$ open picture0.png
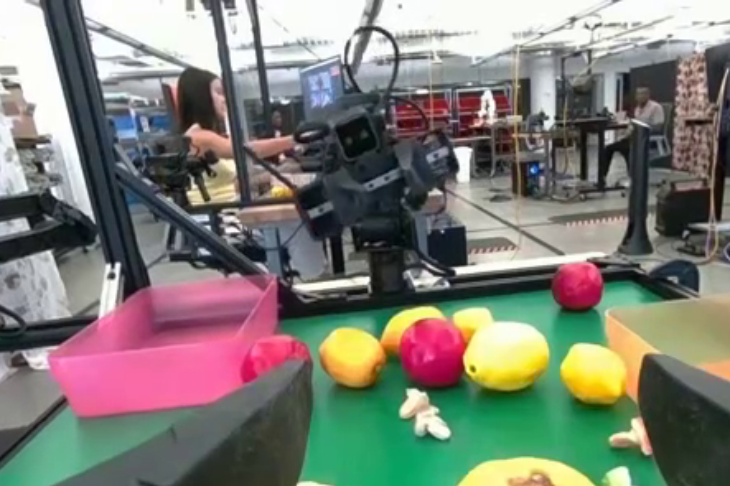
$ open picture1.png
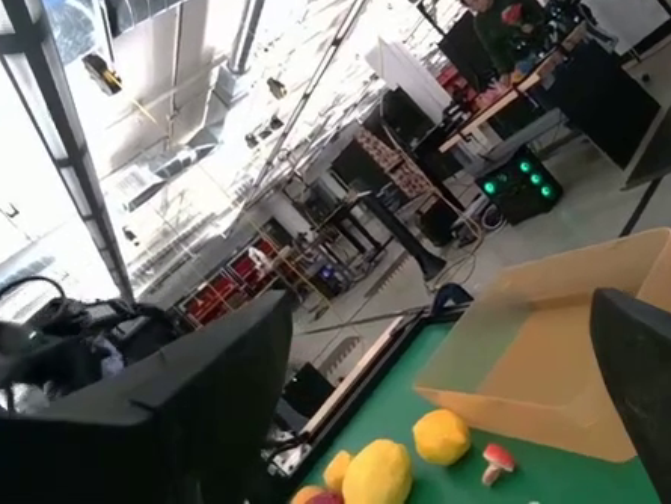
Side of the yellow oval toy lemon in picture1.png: right.
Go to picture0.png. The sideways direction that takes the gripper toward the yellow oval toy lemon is right.
